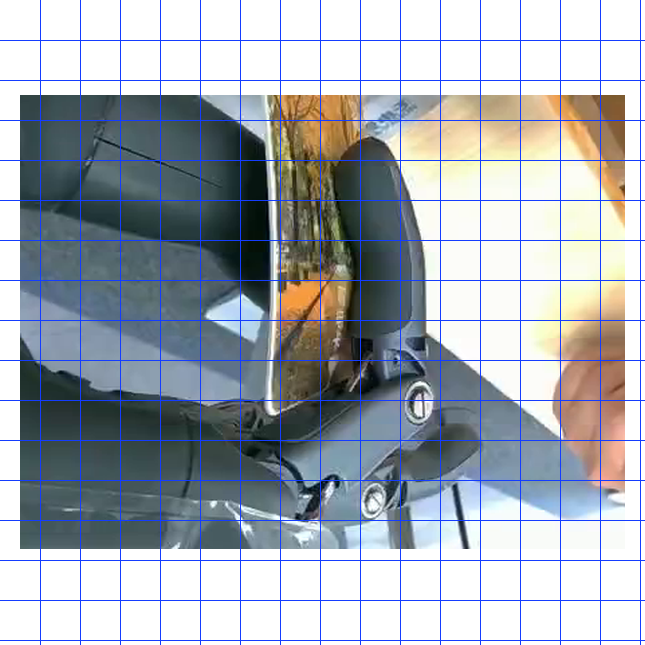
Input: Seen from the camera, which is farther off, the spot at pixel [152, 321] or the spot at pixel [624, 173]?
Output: The spot at pixel [152, 321]
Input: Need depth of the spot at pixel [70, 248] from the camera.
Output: 4.2 ft
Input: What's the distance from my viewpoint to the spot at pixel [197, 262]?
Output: 4.4 ft
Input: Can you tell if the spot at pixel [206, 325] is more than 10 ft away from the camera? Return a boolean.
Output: False
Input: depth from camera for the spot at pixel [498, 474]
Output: 9.5 ft
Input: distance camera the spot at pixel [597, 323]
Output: 1.1 ft
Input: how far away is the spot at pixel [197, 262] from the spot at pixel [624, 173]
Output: 4.3 ft
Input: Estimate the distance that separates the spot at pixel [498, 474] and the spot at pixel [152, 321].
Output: 6.7 ft
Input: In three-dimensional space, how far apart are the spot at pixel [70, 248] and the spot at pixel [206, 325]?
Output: 1.3 ft
